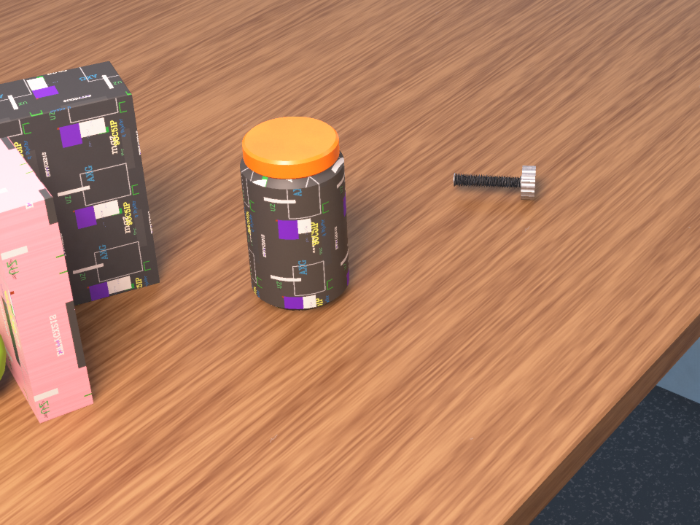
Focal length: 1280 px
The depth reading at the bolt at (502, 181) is 107.7 cm.
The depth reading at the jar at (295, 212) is 90.8 cm.
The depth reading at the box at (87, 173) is 92.6 cm.
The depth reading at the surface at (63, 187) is 92.3 cm.
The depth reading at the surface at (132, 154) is 93.3 cm.
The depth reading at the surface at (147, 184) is 112.7 cm.
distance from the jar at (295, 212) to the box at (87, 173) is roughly 15.5 cm
